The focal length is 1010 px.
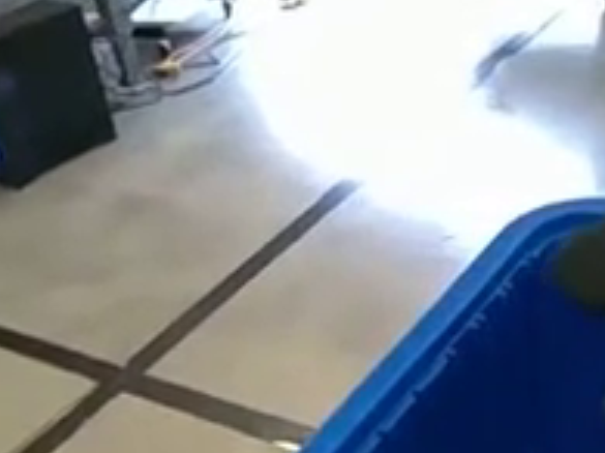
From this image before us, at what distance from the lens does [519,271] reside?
1.809 feet

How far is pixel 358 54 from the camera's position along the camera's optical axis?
4.019 metres

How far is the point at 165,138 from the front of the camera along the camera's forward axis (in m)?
3.602

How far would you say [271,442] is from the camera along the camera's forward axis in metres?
2.034

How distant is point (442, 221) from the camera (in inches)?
108.26

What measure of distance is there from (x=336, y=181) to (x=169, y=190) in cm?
54.8

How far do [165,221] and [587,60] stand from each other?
5.166 ft

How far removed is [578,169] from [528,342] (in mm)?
2415

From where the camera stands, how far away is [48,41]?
345.4 centimetres

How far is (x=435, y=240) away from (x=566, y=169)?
498mm

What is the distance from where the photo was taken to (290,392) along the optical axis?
7.156ft

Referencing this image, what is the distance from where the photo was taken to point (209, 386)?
224.2 cm

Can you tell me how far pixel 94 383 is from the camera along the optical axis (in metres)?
2.324

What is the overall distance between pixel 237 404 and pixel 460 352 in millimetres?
1706

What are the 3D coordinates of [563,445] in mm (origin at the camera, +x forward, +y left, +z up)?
(621, -163, -137)

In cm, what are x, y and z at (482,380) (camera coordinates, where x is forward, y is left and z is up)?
(52.7, -9.5, -8.2)

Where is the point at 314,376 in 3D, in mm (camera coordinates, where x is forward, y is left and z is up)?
(2215, -27, -337)
